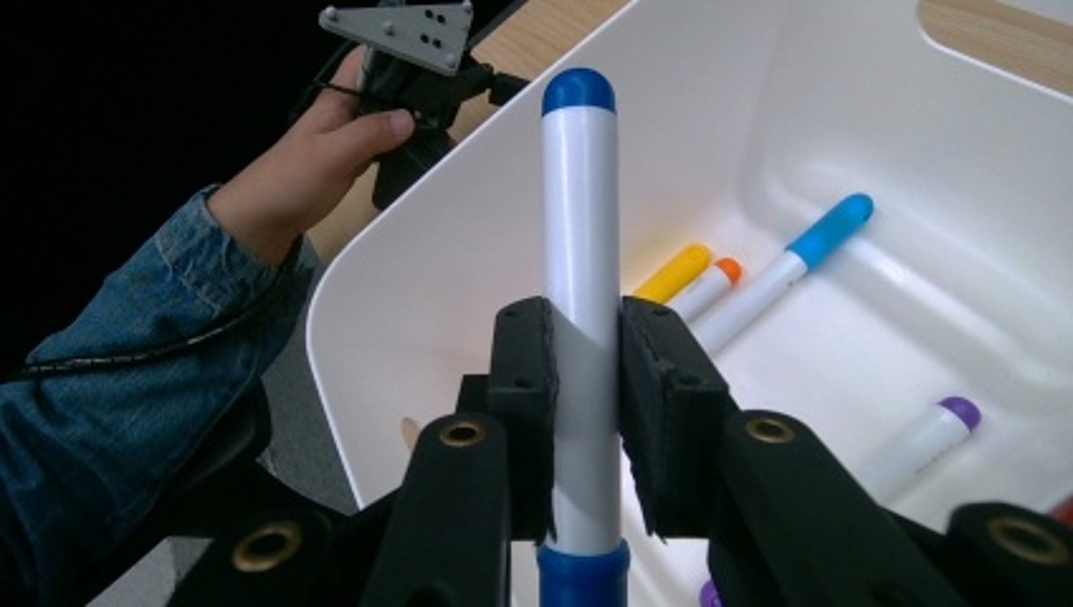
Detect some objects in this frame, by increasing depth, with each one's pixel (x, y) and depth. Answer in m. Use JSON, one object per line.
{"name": "white plastic bin", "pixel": [740, 122], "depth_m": 0.267}
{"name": "yellow marker", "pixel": [692, 261], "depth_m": 0.289}

